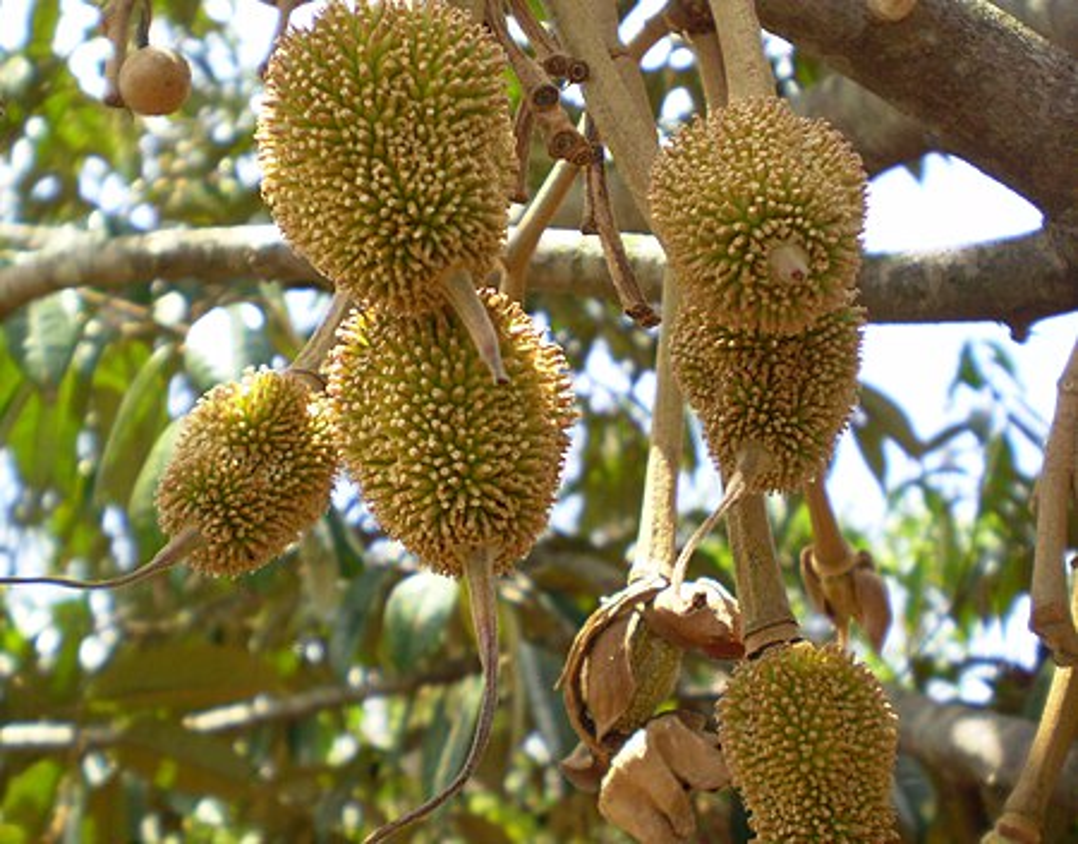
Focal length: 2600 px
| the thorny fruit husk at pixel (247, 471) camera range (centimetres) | 55 |
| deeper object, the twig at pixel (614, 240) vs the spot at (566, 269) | spot at (566, 269) |
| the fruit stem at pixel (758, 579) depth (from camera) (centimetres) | 55 |
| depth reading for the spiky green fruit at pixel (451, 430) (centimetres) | 50 |
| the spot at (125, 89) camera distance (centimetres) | 59 |
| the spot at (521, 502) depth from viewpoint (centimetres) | 51 |
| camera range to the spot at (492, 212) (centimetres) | 50 |
